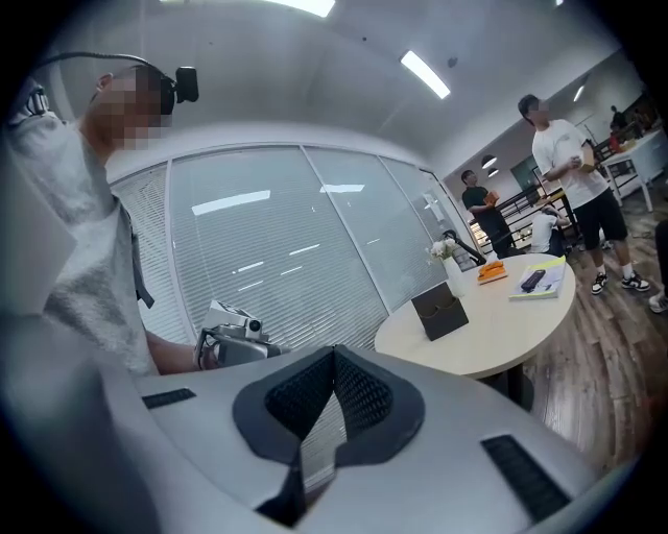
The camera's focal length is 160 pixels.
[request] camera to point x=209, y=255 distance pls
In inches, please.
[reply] 27.7 inches
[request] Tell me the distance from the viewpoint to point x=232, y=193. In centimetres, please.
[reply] 85.5 centimetres
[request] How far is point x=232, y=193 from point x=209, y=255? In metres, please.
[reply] 0.439 metres
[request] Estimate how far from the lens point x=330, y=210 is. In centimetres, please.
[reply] 114.9 centimetres
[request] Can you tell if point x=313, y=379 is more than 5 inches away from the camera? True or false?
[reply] false
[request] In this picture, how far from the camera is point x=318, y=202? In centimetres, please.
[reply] 112.6 centimetres
